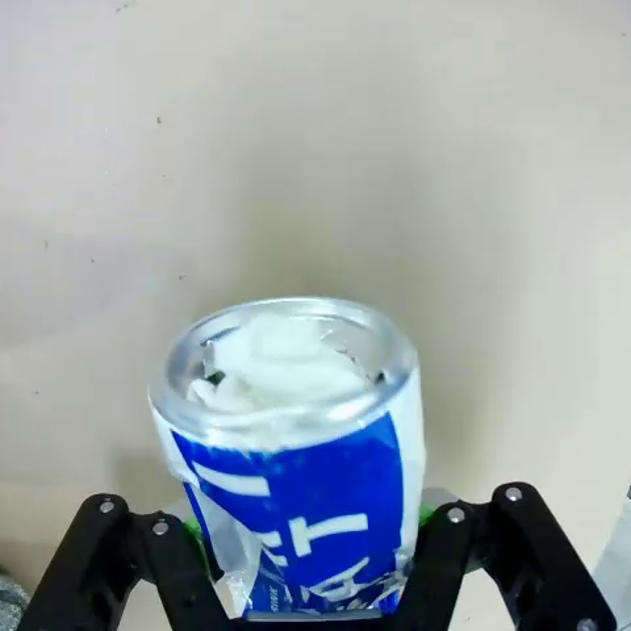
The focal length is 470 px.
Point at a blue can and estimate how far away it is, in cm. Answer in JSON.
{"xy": [303, 492], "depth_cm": 8.2}
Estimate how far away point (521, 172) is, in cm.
14.3
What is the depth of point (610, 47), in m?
0.131
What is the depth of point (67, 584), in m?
0.077
